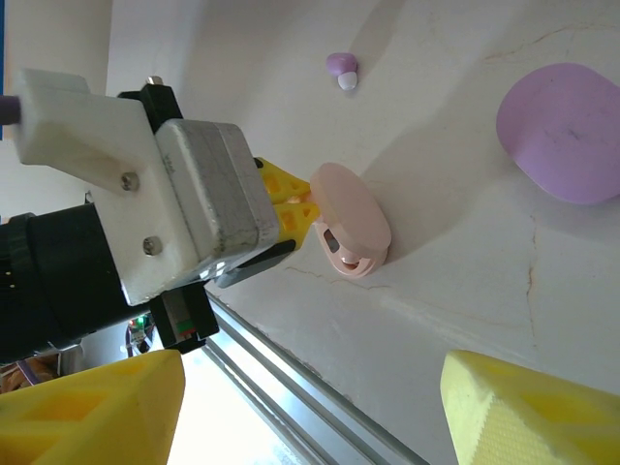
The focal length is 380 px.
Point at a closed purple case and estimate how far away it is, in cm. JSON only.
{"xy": [567, 130], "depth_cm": 14.1}
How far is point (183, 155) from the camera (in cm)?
10.0
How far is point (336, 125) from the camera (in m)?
0.260
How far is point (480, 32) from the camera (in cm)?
18.9
